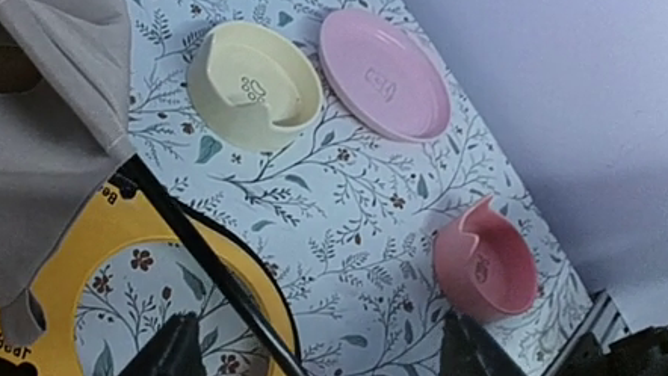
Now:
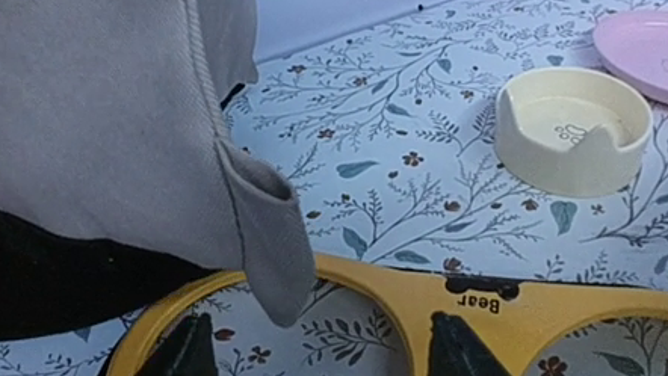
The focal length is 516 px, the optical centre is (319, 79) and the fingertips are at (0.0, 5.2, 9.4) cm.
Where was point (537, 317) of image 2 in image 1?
[137, 220]
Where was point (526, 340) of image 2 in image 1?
[122, 233]
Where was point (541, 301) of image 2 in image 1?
[147, 210]
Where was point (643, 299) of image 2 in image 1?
[219, 245]
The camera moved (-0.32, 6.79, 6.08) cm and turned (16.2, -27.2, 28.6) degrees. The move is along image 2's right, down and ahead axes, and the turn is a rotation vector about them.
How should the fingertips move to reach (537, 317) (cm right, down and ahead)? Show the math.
In image 1: (137, 220)
Lens distortion: too large to triangulate
Depth ≈ 20.6 cm
Right of the camera ≈ 10.0 cm
Down from the camera ≈ 11.0 cm
From the fingertips = (right, down, depth) - fingertips = (10.0, 11.0, 20.6) - (0.0, 5.2, 9.4) = (10.0, 5.8, 11.2) cm
Between the fingers? no
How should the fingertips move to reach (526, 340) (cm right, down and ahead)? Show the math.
In image 1: (122, 233)
Lens distortion: too large to triangulate
Depth ≈ 19.6 cm
Right of the camera ≈ 9.2 cm
Down from the camera ≈ 11.6 cm
From the fingertips = (right, down, depth) - fingertips = (9.2, 11.6, 19.6) - (0.0, 5.2, 9.4) = (9.2, 6.4, 10.2) cm
Between the fingers? no
